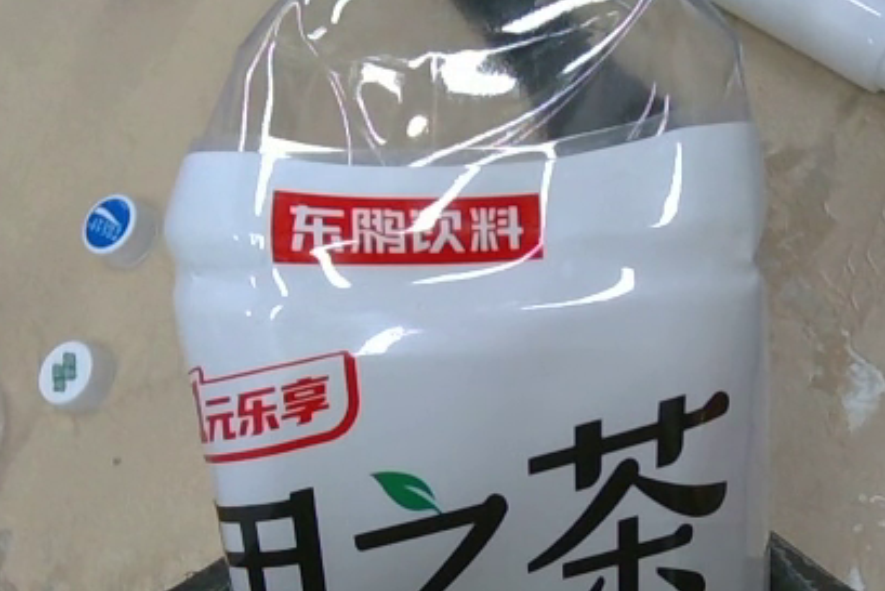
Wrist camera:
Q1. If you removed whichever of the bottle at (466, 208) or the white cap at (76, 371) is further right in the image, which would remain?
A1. the white cap

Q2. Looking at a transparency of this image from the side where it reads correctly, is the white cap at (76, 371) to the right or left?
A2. left

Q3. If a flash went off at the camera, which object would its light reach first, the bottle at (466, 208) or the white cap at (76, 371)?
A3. the bottle

